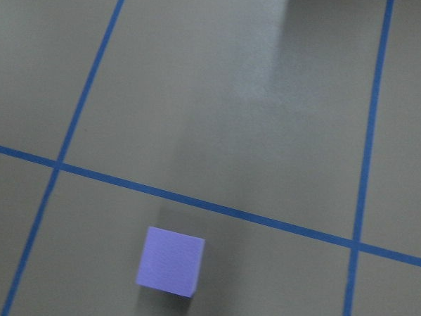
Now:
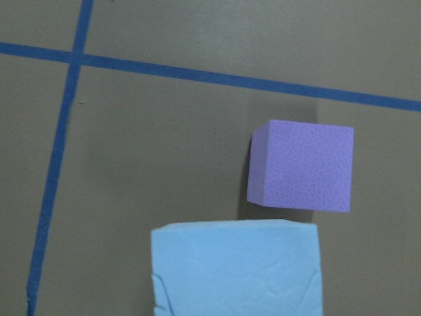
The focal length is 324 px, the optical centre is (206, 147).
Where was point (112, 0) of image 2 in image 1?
[88, 131]
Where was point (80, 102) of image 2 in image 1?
[54, 193]
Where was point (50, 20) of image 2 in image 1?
[48, 140]
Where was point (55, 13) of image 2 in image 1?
[52, 136]
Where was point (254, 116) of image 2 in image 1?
[162, 218]
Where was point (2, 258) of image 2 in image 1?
out of view
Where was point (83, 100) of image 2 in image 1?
[56, 193]
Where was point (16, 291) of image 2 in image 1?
out of view
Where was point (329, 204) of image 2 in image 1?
[176, 288]
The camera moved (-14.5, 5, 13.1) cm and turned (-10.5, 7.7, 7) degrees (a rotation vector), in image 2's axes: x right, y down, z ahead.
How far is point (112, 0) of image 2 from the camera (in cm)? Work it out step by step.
Same point in image 1: (88, 131)
Lens distortion: small
With the camera's turn undone = (88, 131) rotated by (10.5, -7.7, -7) degrees = (27, 86)
Parallax in y = 86 − 0 = 86 px
Pixels from centre = 86 − 147 = -61 px
Depth = (focal length × move down − pixels from centre × move ahead) ÷ parallax = (324 × 5 − (-61) × 13.1) ÷ 86 = (1620 − (-799.1)) ÷ 86 = 2419.1 ÷ 86 = 28.1 cm
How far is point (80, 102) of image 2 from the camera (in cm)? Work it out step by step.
Same point in image 1: (54, 193)
Lens distortion: small
With the camera's turn undone = (54, 193) rotated by (10.5, -7.7, -7) degrees = (3, 157)
Parallax in x = 3 − 80 = -77 px
Pixels from centre = 3 − 206 = -203 px
Depth = (focal length × move right − pixels from centre × move ahead) ÷ parallax = (324 × (-14.5) − (-203) × 13.1) ÷ (-77) = (-4698 − (-2659.3)) ÷ (-77) = -2038.7 ÷ (-77) = 26.5 cm
